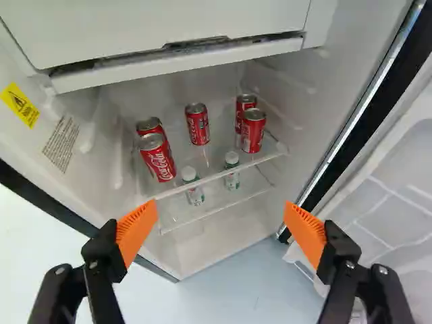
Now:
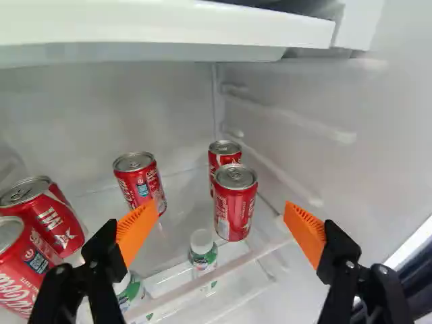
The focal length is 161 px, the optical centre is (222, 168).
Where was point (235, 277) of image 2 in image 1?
[249, 185]
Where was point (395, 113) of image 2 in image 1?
[329, 78]
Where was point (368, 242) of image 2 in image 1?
[318, 144]
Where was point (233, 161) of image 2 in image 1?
[252, 107]
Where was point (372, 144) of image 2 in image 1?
[321, 93]
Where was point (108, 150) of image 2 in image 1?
[167, 103]
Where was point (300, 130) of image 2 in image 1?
[292, 86]
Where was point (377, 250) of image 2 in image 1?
[321, 146]
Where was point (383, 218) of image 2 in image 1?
[323, 129]
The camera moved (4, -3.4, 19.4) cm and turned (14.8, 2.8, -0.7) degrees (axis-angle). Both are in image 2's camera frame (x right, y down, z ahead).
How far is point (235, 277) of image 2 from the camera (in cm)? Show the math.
Match in image 1: (249, 185)
Lens distortion: small
Without the rotation = (249, 185) rotated by (-14.8, -2.8, 0.7) degrees = (242, 229)
Shift in y = 229 − 277 = -48 px
Pixels from centre = 229 − 168 = 61 px
Depth = (focal length × move down − pixels from centre × move ahead) / shift = (161 × (-3.4) − 61 × 19.4) / (-48) = (-547.4 − 1183.4) / (-48) = -1730.8 / (-48) = 36.1 cm
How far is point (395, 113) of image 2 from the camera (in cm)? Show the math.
Match in image 1: (329, 78)
Lens distortion: too large to triangulate
Estimated depth ≈ 11.9 cm
